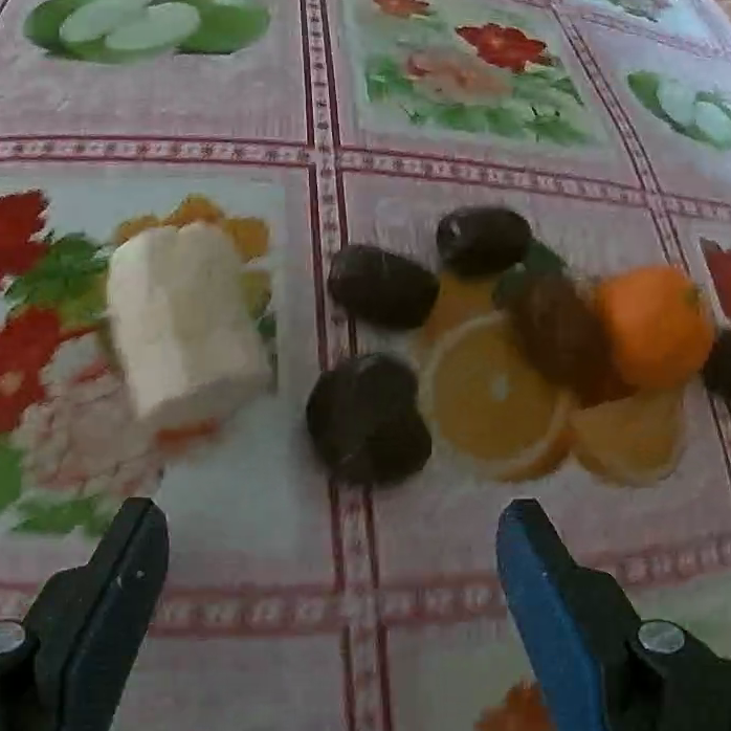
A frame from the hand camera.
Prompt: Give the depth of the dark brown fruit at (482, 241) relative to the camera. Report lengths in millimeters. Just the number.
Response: 162

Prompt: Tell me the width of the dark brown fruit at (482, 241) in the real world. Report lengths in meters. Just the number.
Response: 0.018

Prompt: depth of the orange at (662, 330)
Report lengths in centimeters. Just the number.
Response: 14.8

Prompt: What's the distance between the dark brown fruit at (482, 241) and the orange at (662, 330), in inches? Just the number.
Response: 2.0

